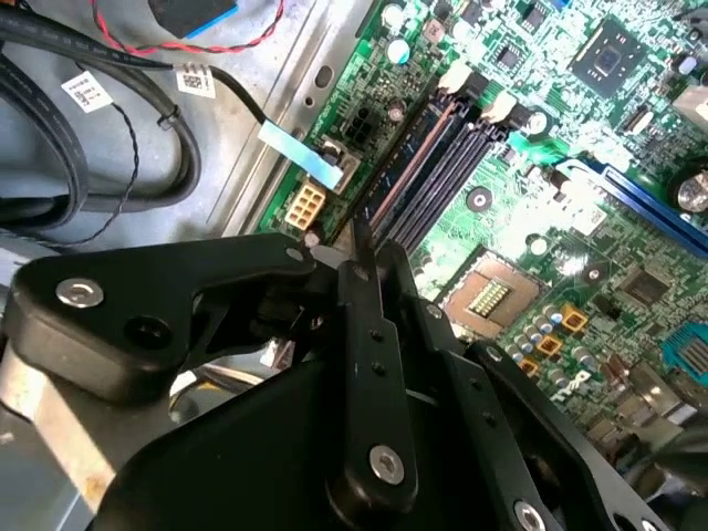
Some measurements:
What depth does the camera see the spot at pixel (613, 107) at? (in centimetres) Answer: 18.1cm
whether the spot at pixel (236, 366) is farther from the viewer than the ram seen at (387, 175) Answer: Yes
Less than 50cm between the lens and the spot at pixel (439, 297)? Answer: Yes
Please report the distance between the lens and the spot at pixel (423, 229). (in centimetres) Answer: 19.8cm
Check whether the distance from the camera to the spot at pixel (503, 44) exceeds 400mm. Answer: No
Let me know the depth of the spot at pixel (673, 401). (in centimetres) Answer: 22.3cm
